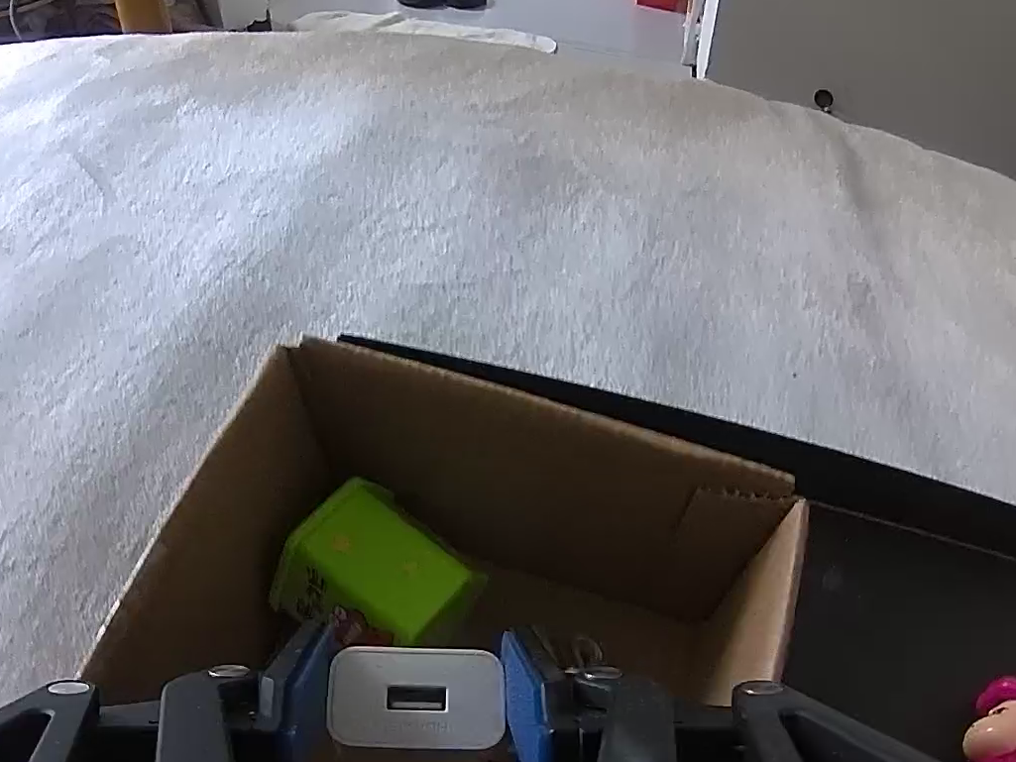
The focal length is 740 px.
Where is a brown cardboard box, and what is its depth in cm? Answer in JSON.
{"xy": [528, 444], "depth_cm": 20.4}
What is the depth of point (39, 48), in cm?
65.8
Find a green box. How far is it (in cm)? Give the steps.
Position in the image: (375, 568)
Edge pixels: (293, 531), (465, 617)
Span in the image = √((465 - 293)² + (617 - 531)²) = 192 px
True span ≈ 5.7 cm
Depth = focal length · true span / span in the image = 740 · 5.7 / 192 = 22.0 cm
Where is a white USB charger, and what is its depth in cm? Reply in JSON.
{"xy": [414, 697], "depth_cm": 12.9}
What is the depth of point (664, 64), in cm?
149.4
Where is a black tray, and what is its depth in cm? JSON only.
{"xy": [994, 602], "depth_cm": 24.2}
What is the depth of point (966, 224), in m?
0.407
